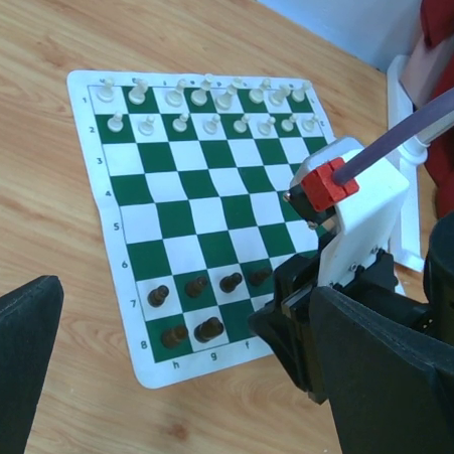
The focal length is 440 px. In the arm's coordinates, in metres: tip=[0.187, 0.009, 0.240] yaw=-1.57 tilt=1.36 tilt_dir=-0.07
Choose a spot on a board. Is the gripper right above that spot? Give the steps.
Board: pixel (191, 183)
Going straight down, the gripper lands at: (85, 385)
Offset right in the picture: about 0.083 m
Offset up in the picture: about 0.208 m
Picture right, in the arm's axes = (cos(yaw), sin(yaw)) = (cos(-1.57), sin(-1.57)) = (0.001, -1.000)
Picture up, in the arm's axes = (-sin(yaw), cos(yaw)) = (1.000, 0.001)
Move = offset right * picture right + offset up * picture up = 0.083 * (0.001, -1.000) + 0.208 * (1.000, 0.001) = (0.208, -0.083) m
Target = tip + move = (0.187, 0.009) + (0.208, -0.083) = (0.395, -0.074) m
Length of the move = sqrt(0.208^2 + (-0.083)^2) = 0.224 m
Lined up (within 0.02 m)? 0.224 >= 0.02, so no
